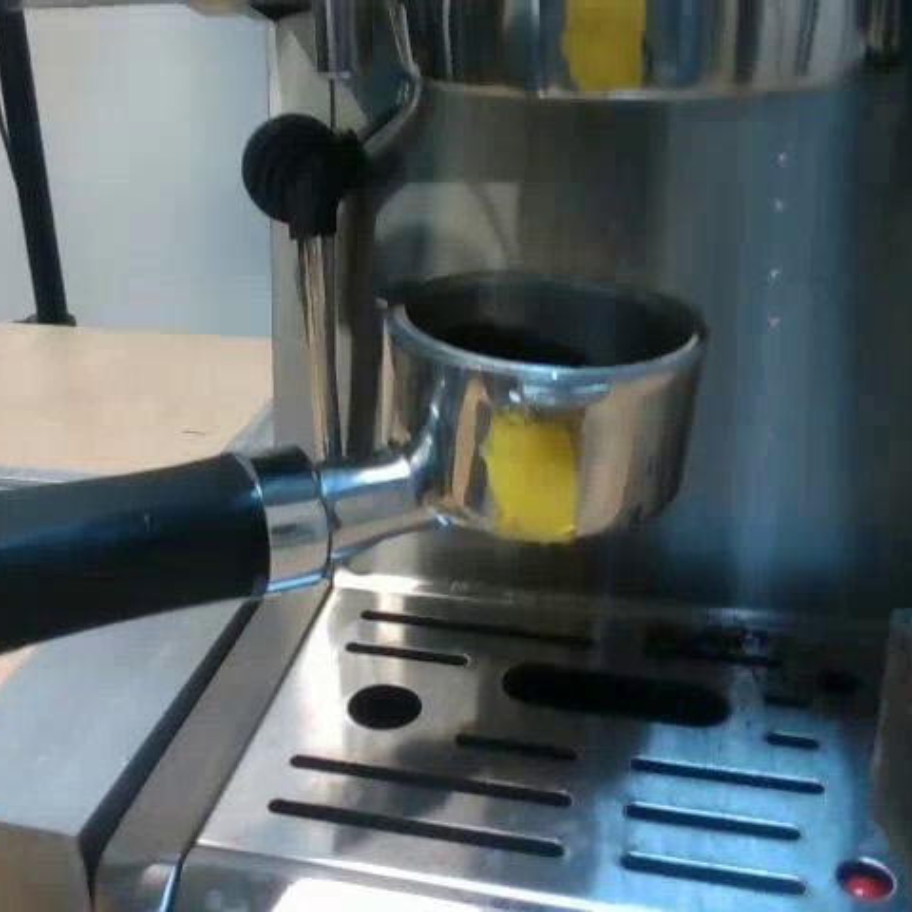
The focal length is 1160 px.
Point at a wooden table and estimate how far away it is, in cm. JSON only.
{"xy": [69, 390], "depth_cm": 67.5}
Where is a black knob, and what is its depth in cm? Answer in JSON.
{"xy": [297, 168], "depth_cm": 29.2}
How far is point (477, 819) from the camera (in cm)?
26.0
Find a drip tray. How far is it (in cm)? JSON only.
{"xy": [525, 759], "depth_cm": 27.8}
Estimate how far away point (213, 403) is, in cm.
64.7
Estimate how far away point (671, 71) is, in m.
0.192
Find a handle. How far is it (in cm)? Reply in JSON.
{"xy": [50, 551], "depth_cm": 18.4}
